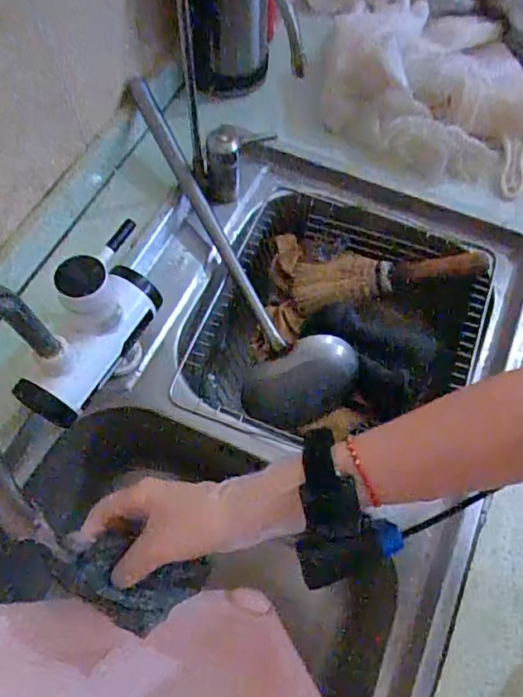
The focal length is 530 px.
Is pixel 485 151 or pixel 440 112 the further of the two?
pixel 440 112

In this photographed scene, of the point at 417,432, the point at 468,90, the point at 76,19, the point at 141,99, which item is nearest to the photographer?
the point at 417,432

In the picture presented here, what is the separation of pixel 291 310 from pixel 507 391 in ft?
1.130

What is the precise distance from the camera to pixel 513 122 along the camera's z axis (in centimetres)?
71.4

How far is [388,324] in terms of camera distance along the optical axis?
0.613 m

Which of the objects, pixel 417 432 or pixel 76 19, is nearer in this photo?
pixel 417 432

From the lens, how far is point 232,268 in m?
0.573

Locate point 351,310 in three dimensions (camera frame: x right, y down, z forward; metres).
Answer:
(0.107, -0.045, 0.631)

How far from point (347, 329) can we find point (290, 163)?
8.37 inches

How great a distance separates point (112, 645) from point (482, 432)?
32.4cm

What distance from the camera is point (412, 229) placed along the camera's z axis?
618 mm

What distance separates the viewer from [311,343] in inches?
22.57

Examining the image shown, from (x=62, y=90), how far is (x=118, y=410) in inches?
13.20

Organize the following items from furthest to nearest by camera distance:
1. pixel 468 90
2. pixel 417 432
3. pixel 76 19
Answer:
pixel 468 90 → pixel 76 19 → pixel 417 432

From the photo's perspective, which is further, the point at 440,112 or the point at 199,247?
the point at 440,112

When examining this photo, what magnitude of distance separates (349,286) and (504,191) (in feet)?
0.704

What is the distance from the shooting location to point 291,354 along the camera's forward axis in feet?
1.900

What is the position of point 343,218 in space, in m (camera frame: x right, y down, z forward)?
(0.098, -0.157, 0.641)

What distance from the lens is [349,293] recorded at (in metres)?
0.634

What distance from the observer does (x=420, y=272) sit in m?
0.619

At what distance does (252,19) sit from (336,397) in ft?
1.413

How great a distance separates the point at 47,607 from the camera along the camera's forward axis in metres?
0.421

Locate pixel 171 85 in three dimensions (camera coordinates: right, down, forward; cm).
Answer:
(-9.9, -29.0, 58.5)
